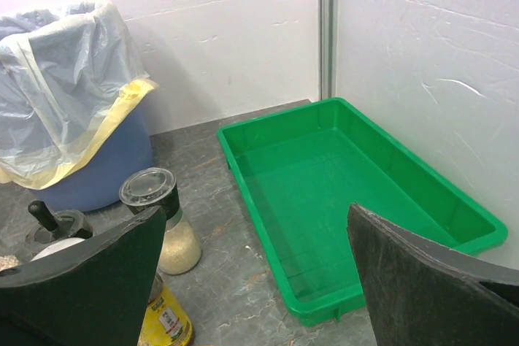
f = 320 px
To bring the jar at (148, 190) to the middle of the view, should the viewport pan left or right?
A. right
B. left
B
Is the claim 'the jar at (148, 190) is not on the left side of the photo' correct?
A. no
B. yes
A
